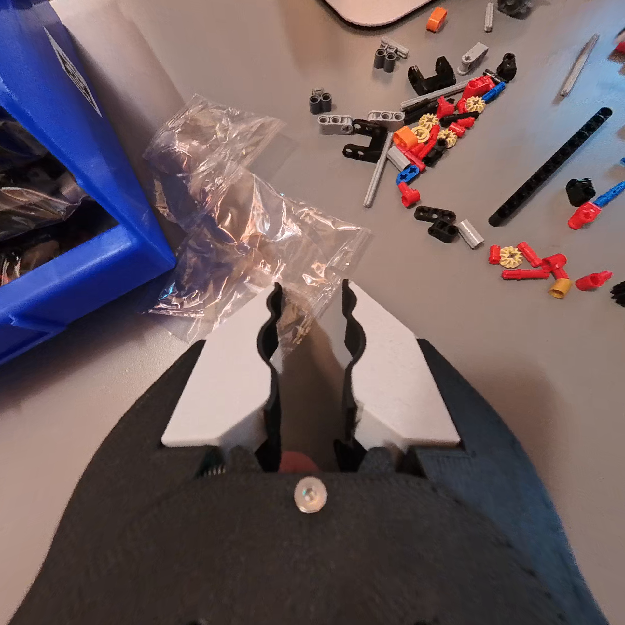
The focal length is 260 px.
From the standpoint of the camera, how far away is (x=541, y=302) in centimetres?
14.4

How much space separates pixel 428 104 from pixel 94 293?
22.7 centimetres

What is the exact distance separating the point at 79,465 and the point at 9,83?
0.17 metres

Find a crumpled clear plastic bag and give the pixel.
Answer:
[236, 216]

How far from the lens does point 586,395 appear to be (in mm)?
132

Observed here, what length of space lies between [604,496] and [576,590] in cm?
13.0

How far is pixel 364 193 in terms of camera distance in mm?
167

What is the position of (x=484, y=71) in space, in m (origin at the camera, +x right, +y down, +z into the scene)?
(0.116, -0.163, 0.177)

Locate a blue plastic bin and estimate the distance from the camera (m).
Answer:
(84,270), 0.110 m

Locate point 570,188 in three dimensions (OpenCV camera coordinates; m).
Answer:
(0.152, -0.073, 0.154)

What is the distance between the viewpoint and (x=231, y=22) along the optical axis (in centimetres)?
21.0

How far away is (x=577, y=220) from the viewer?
0.484 ft

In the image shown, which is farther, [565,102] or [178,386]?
[565,102]

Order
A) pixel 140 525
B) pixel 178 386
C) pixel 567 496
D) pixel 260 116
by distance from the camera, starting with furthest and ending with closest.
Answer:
pixel 260 116, pixel 567 496, pixel 178 386, pixel 140 525

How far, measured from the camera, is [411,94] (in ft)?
0.60

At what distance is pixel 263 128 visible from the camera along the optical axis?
0.18 meters

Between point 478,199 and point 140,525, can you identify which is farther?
point 478,199

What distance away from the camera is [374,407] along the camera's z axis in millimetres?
69

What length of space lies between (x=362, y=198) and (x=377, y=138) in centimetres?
3.9
